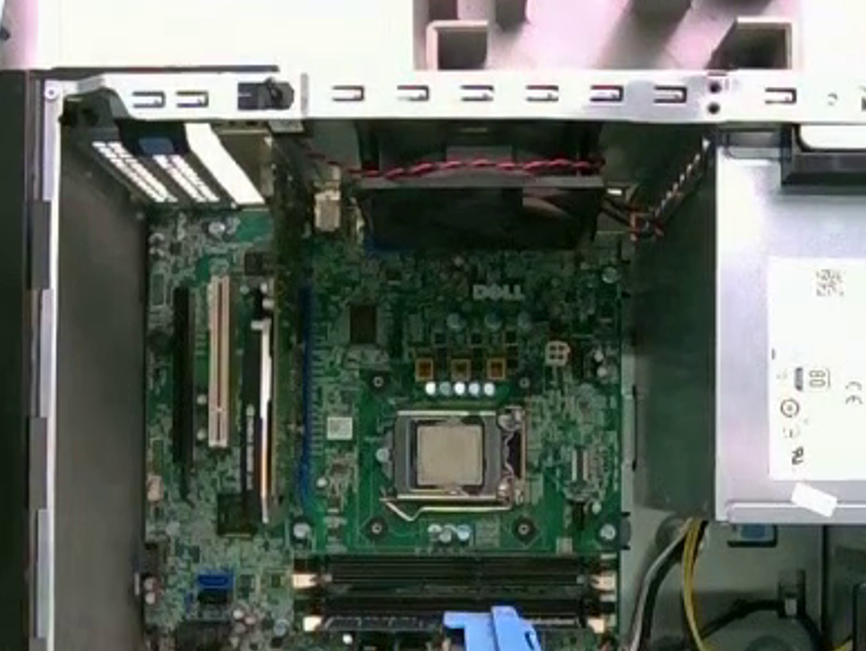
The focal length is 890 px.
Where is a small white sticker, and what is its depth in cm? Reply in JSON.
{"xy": [826, 304], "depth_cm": 31.2}
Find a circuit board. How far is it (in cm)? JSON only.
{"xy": [389, 416], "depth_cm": 45.3}
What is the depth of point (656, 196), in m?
0.383
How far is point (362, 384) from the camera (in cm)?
45.4
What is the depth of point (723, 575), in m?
0.460
